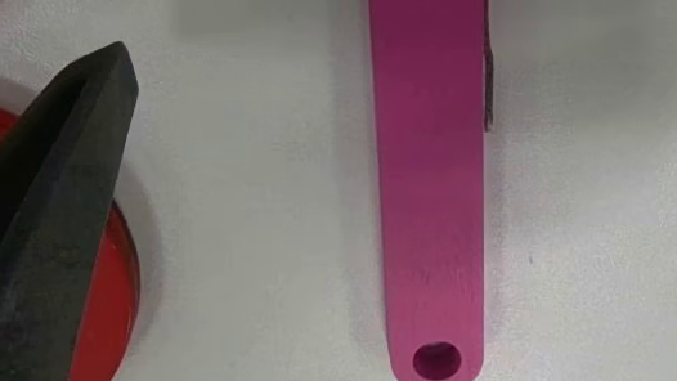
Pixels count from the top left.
### If you measured straight from pixel column 400, row 339 to pixel column 157, row 286 with a ruler, what would you get (millimetres)? Answer in JSON.
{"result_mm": 46}

### What's the z-distance of the slanted pink strip at pixel column 422, row 22 from the camera (millimetres)? Answer in JSON.
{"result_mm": 125}

### Distance of pixel column 502, row 371 relative to the slanted pink strip at pixel column 422, row 22 (millimetres)? Answer in JSON.
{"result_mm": 79}

### What's the range from the camera to pixel column 564, row 151 (millimetres)? Answer in JSON.
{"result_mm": 145}

### What is the distance between pixel column 595, row 227 and pixel column 58, row 197, measured point to point (millimetres)? Answer in JSON.
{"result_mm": 98}

### What's the depth of pixel column 640, row 364 in this frame (millimetres)? Answer in JSON.
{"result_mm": 168}

